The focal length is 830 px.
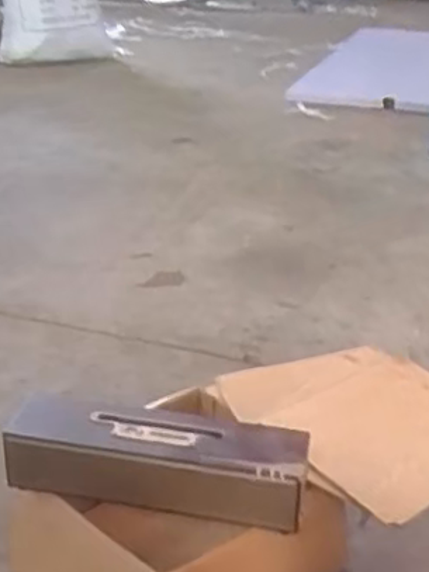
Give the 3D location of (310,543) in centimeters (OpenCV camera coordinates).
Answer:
(12.3, 33.3, 107.1)

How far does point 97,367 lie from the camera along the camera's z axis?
64.54 inches

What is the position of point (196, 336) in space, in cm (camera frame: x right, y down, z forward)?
(-3.9, 10.6, 172.2)

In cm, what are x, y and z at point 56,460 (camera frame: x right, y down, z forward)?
(-20.1, 22.3, 104.8)

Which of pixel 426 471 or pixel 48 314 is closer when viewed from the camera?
pixel 426 471

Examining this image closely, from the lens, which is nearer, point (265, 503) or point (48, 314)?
point (265, 503)

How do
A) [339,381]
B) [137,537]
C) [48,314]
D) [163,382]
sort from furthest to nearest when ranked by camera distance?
[48,314]
[163,382]
[339,381]
[137,537]

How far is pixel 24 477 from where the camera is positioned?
106.6cm

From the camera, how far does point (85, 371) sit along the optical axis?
1633mm

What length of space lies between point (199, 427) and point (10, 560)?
317 mm

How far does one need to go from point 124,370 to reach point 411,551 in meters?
0.659

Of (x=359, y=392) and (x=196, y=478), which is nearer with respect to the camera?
(x=196, y=478)

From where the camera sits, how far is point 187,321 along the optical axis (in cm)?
178.1

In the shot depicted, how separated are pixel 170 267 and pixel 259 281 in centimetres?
22.2

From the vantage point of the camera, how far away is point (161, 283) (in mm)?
1951

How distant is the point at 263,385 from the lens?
1273 mm

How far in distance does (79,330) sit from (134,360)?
0.190 metres

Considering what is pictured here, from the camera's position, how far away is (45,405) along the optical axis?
3.707 ft

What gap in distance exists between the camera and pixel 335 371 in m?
1.293

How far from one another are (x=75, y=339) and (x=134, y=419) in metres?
0.693

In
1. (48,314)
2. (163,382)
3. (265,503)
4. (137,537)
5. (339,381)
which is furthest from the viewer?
(48,314)

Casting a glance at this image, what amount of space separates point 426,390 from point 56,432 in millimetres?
560

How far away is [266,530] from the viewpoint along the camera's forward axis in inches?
39.57
